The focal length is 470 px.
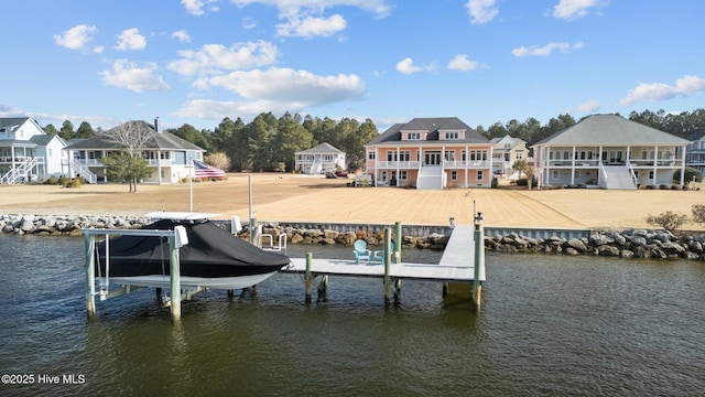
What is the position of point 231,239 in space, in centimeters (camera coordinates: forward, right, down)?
(1428, -370, 127)

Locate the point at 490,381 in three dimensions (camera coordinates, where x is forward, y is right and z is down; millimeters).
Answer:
(9641, 2863, 3775)

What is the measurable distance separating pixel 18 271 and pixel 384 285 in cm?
1429

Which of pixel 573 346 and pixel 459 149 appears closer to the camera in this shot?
pixel 573 346

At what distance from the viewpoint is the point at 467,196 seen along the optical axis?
41.5 meters

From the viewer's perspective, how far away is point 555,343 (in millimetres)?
11406

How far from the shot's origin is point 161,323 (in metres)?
12.9

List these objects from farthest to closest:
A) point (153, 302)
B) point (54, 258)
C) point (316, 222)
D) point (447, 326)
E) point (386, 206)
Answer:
point (386, 206) > point (316, 222) > point (54, 258) > point (153, 302) > point (447, 326)

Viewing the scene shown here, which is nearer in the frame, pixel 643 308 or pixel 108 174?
pixel 643 308

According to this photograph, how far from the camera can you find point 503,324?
12594mm

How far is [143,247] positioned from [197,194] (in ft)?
106

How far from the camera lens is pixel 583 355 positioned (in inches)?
426

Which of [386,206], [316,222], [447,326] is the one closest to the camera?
[447,326]

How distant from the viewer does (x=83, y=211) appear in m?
31.6

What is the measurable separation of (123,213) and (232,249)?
2025cm

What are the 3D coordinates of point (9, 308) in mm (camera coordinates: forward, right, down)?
(13750, -10134, 3237)

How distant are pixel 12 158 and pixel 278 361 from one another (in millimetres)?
70266

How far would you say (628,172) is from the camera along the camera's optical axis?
5047 centimetres

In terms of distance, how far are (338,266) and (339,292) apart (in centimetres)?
88

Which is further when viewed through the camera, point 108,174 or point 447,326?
point 108,174

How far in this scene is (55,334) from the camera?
39.1 ft

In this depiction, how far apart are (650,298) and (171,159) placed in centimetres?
6237

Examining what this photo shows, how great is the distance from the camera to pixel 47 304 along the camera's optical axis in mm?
14078
